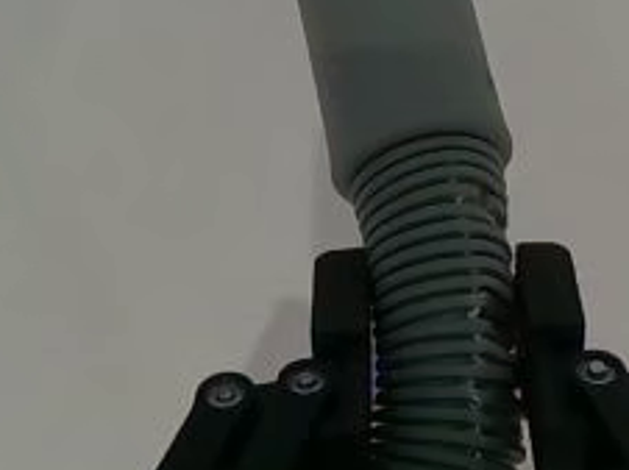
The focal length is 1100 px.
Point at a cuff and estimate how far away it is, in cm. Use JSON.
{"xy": [399, 45], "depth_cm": 16.7}
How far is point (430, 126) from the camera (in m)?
0.163
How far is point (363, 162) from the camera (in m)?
0.165
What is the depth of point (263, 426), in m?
0.142
